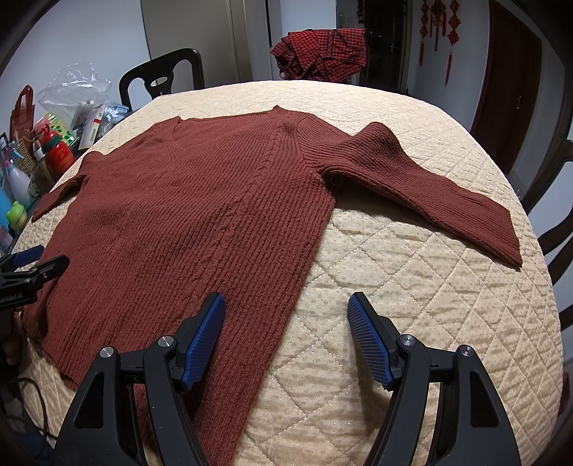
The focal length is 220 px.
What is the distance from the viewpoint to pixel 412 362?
2.39 inches

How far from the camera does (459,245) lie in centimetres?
14.2

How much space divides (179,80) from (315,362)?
1.046 meters

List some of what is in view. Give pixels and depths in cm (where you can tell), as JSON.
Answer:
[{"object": "cream quilted table cover", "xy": [412, 287], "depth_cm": 12.7}, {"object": "red checked garment", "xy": [322, 50]}, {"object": "rust-brown ribbed V-neck sweater", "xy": [201, 215], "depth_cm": 16.4}]

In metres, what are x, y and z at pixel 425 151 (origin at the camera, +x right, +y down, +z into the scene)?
(0.188, -0.120, 0.235)

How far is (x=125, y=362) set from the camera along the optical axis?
0.061 m

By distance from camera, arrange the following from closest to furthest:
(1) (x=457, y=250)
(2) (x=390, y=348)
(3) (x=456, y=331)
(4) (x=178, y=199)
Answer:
(2) (x=390, y=348) → (3) (x=456, y=331) → (1) (x=457, y=250) → (4) (x=178, y=199)

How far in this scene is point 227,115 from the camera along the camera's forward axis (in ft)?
1.053

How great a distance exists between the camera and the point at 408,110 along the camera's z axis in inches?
13.64

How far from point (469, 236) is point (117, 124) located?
810mm

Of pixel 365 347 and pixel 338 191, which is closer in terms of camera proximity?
pixel 365 347

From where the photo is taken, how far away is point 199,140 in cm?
26.6

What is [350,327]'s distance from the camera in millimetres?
116

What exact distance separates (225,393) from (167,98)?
78.0cm

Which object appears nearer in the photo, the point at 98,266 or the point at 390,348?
the point at 390,348

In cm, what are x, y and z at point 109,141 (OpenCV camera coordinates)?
(-43.2, -24.7, 37.3)

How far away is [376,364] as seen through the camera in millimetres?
74

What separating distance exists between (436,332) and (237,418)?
124 millimetres
